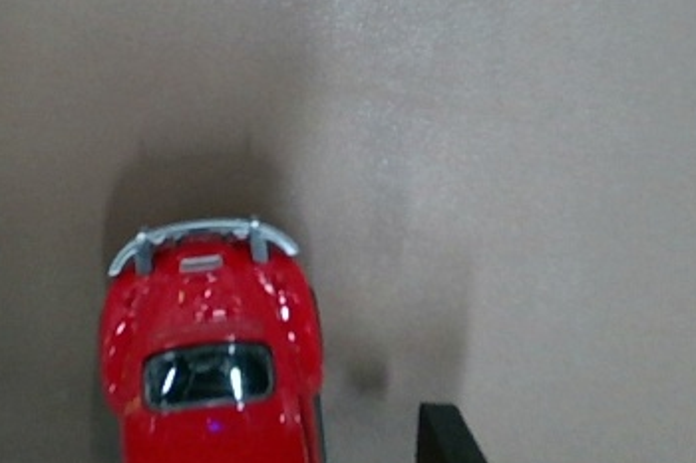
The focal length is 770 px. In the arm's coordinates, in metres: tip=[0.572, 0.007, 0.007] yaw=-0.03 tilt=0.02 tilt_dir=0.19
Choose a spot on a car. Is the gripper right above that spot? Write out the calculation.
Car: at (213, 446)
Where the gripper would land: (198, 422)
Gap right in the image ≈ 0.004 m
Gap up in the image ≈ 0.008 m, after correcting for the viewing angle (in raw pixels, the point is below the landing spot)
Image right, in the arm's axes = (cos(yaw), sin(yaw)) = (cos(-0.03), sin(-0.03)) = (1.000, -0.030)
Image up, in the arm's axes = (-sin(yaw), cos(yaw)) = (0.030, 1.000)
Move = gap right × image right + gap up × image up = 0.004 × (1.000, -0.030) + 0.008 × (0.030, 1.000) = (0.004, 0.008) m
Goal = tip + move = (0.572, 0.007) + (0.004, 0.008) = (0.576, 0.015) m
Distance to move = √(0.004² + 0.008²) = 0.009 m
Lined up (within 0.02 m)? 0.009 < 0.02, so yes
